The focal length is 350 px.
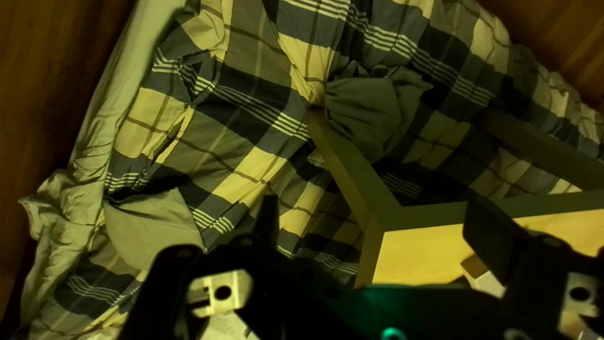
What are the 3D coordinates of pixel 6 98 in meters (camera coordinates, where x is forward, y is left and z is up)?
(1.084, 0.931, 0.227)

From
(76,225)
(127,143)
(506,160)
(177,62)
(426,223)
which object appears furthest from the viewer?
(506,160)

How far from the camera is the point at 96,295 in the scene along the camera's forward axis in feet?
2.855

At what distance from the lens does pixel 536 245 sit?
0.114 meters

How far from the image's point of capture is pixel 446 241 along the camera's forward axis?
49.4 centimetres

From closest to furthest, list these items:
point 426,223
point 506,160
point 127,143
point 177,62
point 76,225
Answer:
1. point 426,223
2. point 177,62
3. point 127,143
4. point 76,225
5. point 506,160

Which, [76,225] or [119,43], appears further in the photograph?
[76,225]

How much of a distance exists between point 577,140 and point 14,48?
1.708 meters

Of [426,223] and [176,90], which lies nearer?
[426,223]

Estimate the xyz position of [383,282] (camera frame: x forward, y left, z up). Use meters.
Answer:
(0.510, -0.116, -0.164)

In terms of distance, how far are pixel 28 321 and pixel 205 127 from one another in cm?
74.7

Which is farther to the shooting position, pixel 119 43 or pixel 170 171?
pixel 170 171

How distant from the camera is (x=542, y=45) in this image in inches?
59.17

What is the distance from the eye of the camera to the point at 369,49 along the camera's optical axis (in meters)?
0.728

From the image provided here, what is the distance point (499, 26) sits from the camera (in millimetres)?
870

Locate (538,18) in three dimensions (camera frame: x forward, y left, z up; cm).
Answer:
(145.9, -98.4, 64.3)

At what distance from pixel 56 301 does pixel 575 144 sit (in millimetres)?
1509

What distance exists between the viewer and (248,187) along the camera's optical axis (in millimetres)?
837

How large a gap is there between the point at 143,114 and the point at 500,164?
946 millimetres

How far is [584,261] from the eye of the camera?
0.370 ft

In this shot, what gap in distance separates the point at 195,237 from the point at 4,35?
83.8 cm

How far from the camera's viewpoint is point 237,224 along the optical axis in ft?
2.889

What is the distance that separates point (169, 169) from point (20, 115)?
2.308 ft
